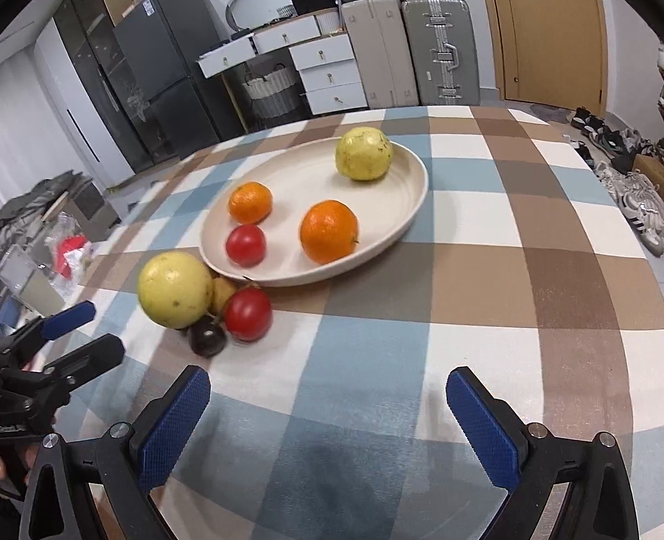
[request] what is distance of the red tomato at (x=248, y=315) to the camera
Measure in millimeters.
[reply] The red tomato at (x=248, y=315) sits about 180 mm away.
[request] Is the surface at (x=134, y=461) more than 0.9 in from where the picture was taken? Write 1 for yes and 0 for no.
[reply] 1
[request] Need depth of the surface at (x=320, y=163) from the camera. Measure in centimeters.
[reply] Depth: 33.2 cm.
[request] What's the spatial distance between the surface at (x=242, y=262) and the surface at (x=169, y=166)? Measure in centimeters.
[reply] ~284.7 cm
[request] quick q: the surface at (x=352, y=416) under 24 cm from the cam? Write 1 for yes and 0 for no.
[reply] 1
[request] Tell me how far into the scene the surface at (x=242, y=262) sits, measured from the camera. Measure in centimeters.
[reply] I'd say 23.3 cm.
